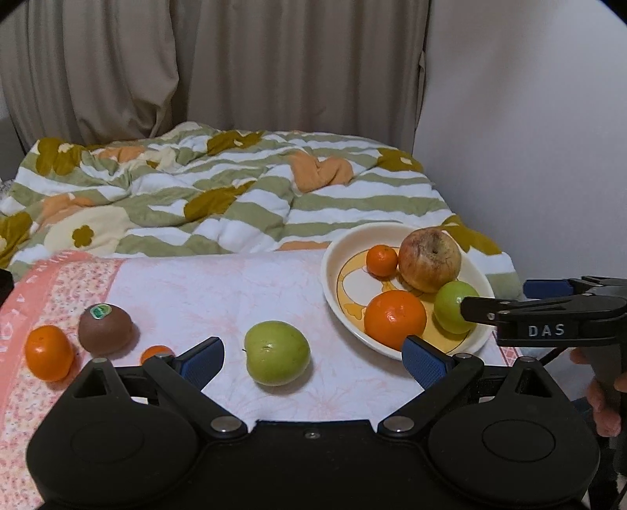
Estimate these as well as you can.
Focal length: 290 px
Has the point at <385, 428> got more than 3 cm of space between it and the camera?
Yep.

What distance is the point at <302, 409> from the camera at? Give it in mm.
226 mm.

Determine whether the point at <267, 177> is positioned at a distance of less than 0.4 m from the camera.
Nope.

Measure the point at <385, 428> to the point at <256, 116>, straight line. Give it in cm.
144.1 cm.

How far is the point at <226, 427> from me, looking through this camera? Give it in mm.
60 mm.

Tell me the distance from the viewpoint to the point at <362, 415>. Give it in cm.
22.6 cm.

